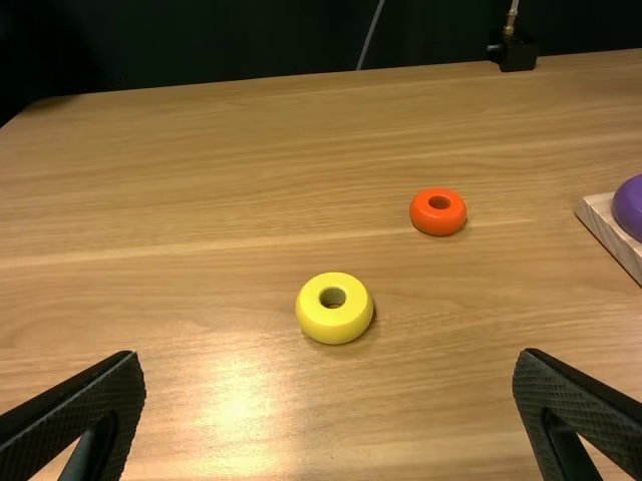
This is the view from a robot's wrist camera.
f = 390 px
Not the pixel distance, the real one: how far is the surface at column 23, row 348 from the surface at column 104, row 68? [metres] 0.471
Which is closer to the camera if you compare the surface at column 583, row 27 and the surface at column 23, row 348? surface at column 23, row 348
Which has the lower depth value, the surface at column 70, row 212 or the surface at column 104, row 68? surface at column 70, row 212
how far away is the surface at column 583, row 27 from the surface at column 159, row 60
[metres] 0.652
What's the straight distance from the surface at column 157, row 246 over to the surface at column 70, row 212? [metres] 0.111
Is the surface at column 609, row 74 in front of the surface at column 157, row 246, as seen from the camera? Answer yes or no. no
